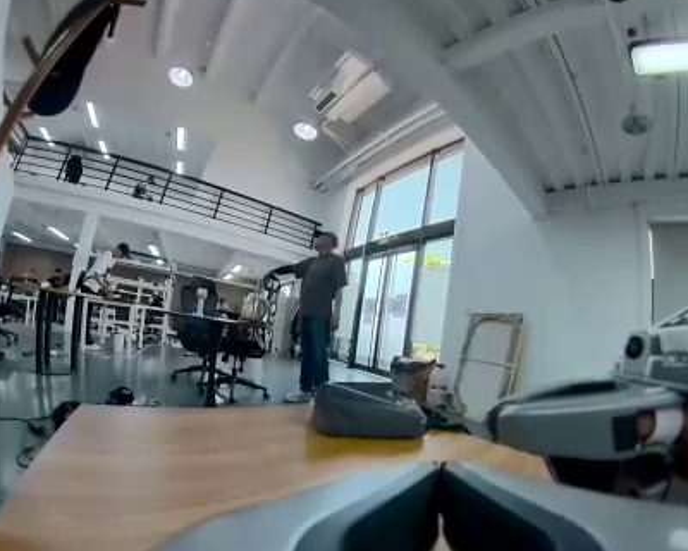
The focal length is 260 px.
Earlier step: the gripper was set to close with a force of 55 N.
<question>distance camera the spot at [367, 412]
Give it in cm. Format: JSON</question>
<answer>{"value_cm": 61}</answer>
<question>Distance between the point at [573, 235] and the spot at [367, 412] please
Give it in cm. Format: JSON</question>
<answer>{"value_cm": 285}</answer>
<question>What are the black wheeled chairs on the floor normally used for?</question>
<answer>Sitting at a desk</answer>
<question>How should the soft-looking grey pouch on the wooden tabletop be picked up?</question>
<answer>Grip it gently around its middle and lift it slowly so that it doesn't slip.</answer>
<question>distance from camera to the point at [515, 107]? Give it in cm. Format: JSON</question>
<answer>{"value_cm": 163}</answer>
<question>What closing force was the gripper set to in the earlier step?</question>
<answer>55 N</answer>
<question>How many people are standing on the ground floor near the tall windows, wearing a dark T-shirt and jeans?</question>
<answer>One</answer>
